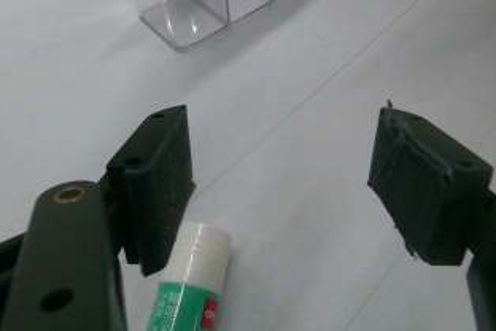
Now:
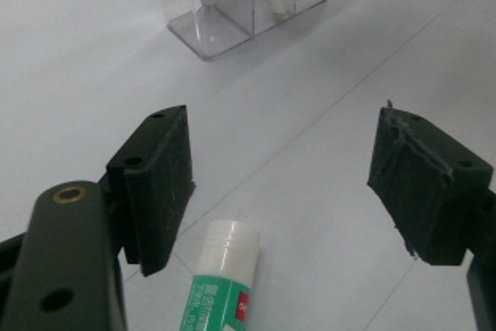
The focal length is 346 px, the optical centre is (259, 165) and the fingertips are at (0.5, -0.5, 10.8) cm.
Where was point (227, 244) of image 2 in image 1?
[194, 249]
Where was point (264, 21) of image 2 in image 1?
[241, 7]
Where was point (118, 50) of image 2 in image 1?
[88, 44]
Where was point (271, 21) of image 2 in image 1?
[247, 7]
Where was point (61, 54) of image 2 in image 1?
[29, 51]
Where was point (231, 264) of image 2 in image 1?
[197, 271]
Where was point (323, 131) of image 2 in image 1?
[303, 122]
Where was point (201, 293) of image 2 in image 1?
[164, 302]
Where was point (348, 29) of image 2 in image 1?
[330, 12]
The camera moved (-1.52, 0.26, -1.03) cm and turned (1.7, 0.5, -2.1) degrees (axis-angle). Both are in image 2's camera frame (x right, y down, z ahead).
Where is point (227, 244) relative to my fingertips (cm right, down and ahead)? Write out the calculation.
Match in image 1: (194, 249)
Lens distortion: small
With the camera's turn undone = (194, 249) rotated by (-1.7, -0.5, 2.1) degrees = (187, 258)
Parallax in x = 187 - 227 = -40 px
Pixels from centre = 187 - 259 = -72 px
Depth = (focal length × move right - pixels from centre × move ahead) / parallax = (346 × (-1.52) - (-72) × (-1.03)) / (-40) = (-525.92 - 74.16) / (-40) = -600.08 / (-40) = 15.0 cm
Right of the camera = (x - centre x) × depth / focal length = (227 - 259) × 15.0 / 346 = -1.4 cm
Down from the camera = (y - centre y) × depth / focal length = (244 - 165) × 15.0 / 346 = 3.4 cm
Offset = (right, down, depth) - fingertips = (-1.4, 3.4, 15.0) - (0.5, -0.5, 10.8) = (-1.9, 3.9, 4.2) cm
Between the fingers? no
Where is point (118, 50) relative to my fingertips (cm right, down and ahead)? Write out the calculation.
Match in image 1: (88, 44)
Lens distortion: small
With the camera's turn undone = (88, 44) rotated by (-1.7, -0.5, 2.1) degrees = (90, 49)
Parallax in x = 90 - 118 = -28 px
Pixels from centre = 90 - 259 = -169 px
Depth = (focal length × move right - pixels from centre × move ahead) / parallax = (346 × (-1.52) - (-169) × (-1.03)) / (-28) = (-525.92 - 174.07) / (-28) = -699.99 / (-28) = 25.0 cm
Right of the camera = (x - centre x) × depth / focal length = (118 - 259) × 25.0 / 346 = -10.2 cm
Down from the camera = (y - centre y) × depth / focal length = (50 - 165) × 25.0 / 346 = -8.3 cm
Offset = (right, down, depth) - fingertips = (-10.2, -8.3, 25.0) - (0.5, -0.5, 10.8) = (-10.7, -7.8, 14.2) cm
Between the fingers? no
